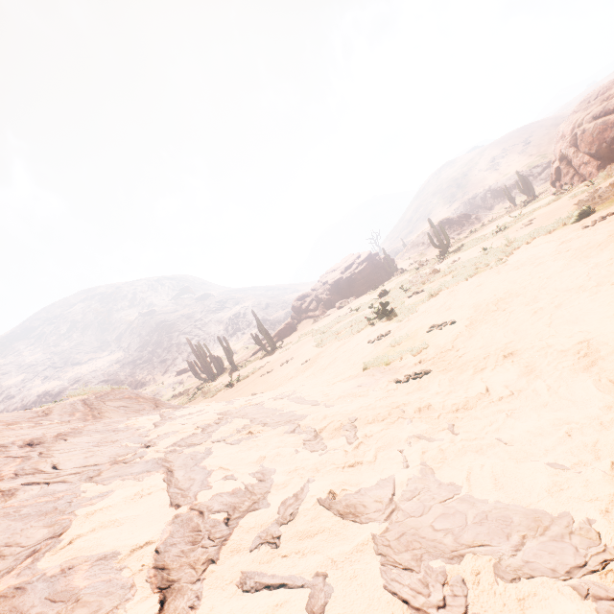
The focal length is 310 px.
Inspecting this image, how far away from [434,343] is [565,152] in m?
23.3

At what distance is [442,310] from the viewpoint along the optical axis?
24.1 ft

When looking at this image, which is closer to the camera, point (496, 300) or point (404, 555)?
point (404, 555)

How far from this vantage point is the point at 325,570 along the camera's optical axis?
41.3 inches

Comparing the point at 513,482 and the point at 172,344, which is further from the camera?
the point at 172,344

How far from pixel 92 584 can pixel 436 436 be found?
2023 mm

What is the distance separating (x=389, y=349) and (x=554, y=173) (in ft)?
79.0

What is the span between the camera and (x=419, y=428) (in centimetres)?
239

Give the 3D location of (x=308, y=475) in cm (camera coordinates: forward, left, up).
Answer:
(185, -1, -101)

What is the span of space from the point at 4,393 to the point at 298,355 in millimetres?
83397

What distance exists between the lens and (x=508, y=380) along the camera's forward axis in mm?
2898

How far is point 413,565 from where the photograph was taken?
1.02 metres

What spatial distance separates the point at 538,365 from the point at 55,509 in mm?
3780

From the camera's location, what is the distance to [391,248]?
71188 mm

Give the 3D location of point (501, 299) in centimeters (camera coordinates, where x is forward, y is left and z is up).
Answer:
(574, -363, 13)

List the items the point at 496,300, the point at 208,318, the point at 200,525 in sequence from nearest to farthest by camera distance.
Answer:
the point at 200,525 → the point at 496,300 → the point at 208,318

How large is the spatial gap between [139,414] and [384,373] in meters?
4.15

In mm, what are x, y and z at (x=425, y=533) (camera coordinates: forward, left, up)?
(1175, -453, -868)

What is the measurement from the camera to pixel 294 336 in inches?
1133

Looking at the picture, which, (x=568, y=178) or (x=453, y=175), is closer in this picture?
(x=568, y=178)

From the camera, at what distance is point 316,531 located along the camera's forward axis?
128 centimetres

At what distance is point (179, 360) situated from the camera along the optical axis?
62562mm

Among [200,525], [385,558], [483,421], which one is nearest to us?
[385,558]
